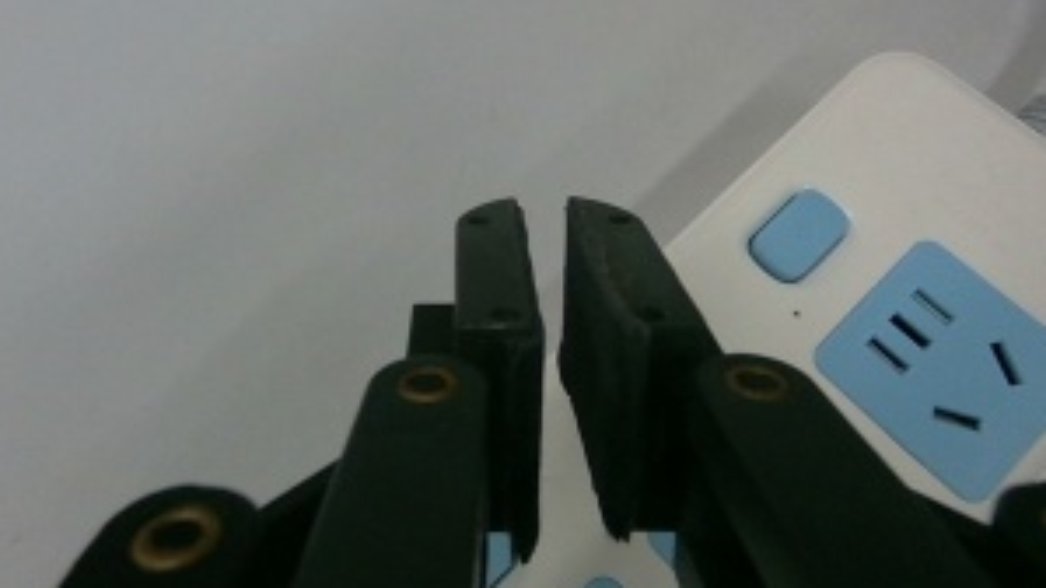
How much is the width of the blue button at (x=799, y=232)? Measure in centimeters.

Around 1.2 cm

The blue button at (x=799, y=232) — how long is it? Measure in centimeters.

Around 1.8 cm

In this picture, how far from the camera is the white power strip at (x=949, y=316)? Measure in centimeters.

Around 13.5 cm

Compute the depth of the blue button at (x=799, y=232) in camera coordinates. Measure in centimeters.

Around 14.2 cm

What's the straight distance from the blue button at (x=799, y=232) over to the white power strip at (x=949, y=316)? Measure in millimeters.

Around 29 mm

